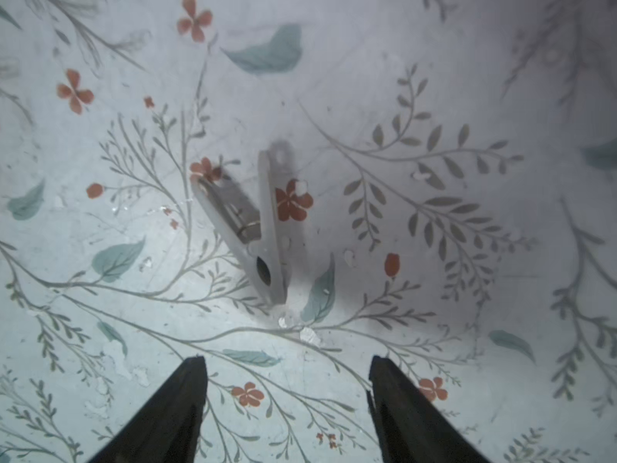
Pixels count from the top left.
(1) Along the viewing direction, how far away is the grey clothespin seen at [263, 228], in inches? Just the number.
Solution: 4.1
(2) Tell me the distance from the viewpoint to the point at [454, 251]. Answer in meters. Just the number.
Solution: 0.108
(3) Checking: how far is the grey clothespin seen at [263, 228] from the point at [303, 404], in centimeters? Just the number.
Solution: 8.8
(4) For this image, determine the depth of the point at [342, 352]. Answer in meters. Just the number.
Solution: 0.122
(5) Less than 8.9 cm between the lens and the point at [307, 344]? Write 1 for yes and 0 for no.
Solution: 0
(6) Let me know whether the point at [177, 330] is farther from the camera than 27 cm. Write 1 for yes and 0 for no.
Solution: 0
